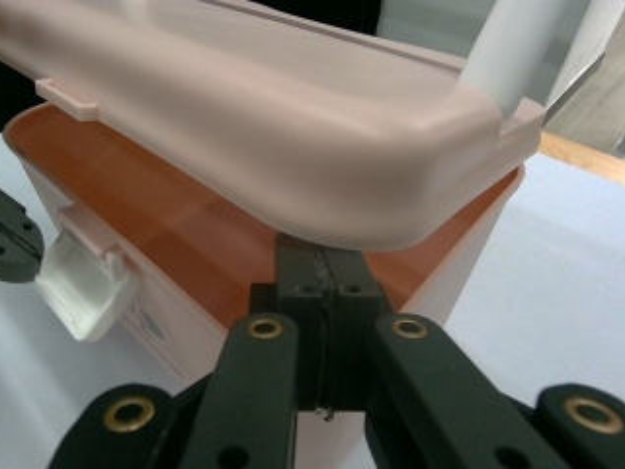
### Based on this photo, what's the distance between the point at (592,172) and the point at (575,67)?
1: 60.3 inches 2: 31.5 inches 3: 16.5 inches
1

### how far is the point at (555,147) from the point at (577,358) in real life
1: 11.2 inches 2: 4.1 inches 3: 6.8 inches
1

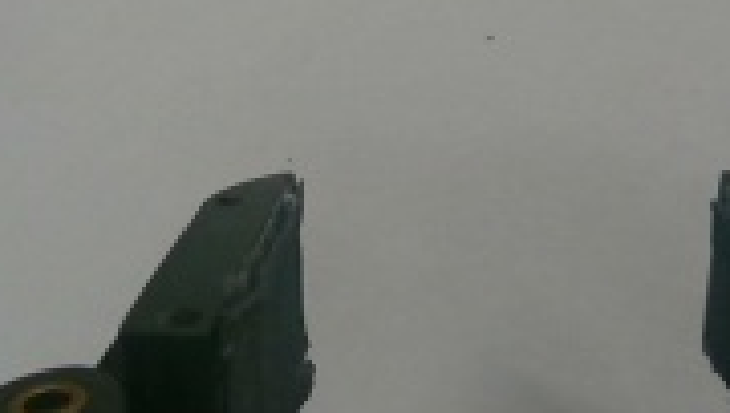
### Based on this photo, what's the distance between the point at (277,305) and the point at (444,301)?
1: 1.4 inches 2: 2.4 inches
2

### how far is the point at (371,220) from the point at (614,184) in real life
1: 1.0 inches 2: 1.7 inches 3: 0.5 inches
2

